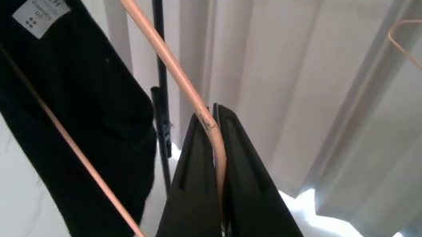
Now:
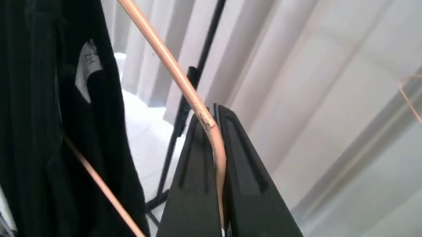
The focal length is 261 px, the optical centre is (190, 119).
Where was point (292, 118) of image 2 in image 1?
[276, 90]
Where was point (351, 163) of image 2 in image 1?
[350, 117]
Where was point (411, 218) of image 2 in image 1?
out of view
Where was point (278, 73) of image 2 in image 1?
[245, 49]
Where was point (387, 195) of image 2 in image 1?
[396, 137]
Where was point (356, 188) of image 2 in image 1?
[363, 139]
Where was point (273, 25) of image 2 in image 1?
[222, 0]
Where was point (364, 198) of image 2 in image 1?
[373, 146]
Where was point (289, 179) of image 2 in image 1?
[293, 149]
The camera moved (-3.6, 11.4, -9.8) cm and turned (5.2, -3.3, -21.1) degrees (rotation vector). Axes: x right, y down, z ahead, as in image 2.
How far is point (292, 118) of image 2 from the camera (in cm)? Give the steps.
Match in image 1: (276, 90)
Lens distortion: small
Without the rotation = (276, 90) rotated by (-5.2, 3.3, 21.1) degrees = (293, 149)
Parallax in y = 149 − 118 = 31 px
Pixels from centre = 149 − 119 = 30 px
Depth = (focal length × move down − pixels from centre × move ahead) / parallax = (261 × 11.4 − 30 × (-9.8)) / 31 = (2975.4 − (-294)) / 31 = 3269.4 / 31 = 105.5 cm
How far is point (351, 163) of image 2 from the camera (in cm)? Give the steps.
Match in image 1: (350, 117)
Lens distortion: small
Without the rotation = (350, 117) rotated by (-5.2, 3.3, 21.1) degrees = (358, 204)
Parallax in y = 204 − 163 = 41 px
Pixels from centre = 204 − 119 = 85 px
Depth = (focal length × move down − pixels from centre × move ahead) / parallax = (261 × 11.4 − 85 × (-9.8)) / 41 = (2975.4 − (-833)) / 41 = 3808.4 / 41 = 92.9 cm
